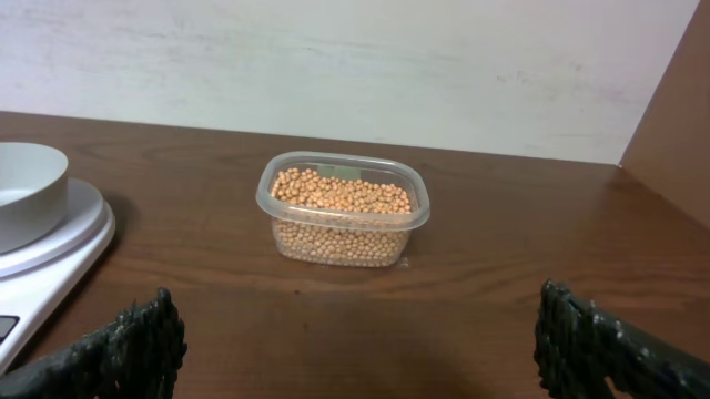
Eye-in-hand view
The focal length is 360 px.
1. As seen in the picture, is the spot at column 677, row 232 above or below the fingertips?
Above.
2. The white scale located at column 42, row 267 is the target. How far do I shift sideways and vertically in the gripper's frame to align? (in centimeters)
Left by 24.0 cm, down by 9.2 cm.
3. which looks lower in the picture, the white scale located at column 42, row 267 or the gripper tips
The gripper tips.
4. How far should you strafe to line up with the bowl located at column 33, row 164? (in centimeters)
Left by 28.1 cm.
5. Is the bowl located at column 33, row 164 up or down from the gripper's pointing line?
Down.
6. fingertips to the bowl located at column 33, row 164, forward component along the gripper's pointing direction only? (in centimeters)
~22.3 cm.
